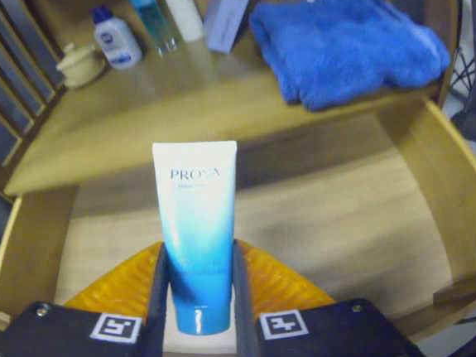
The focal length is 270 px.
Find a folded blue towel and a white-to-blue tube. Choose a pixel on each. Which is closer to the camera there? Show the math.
Folded blue towel: pixel (343, 43), depth: about 21.9 cm
White-to-blue tube: pixel (196, 225), depth: about 12.2 cm
Compare the depths: 12.2 < 21.9
Answer: white-to-blue tube
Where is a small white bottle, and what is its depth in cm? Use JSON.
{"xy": [116, 39], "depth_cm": 42.2}
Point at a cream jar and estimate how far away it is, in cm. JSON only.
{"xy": [80, 64], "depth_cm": 44.2}
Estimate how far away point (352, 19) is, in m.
0.239
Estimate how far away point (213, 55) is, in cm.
41.1
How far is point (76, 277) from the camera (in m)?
0.316
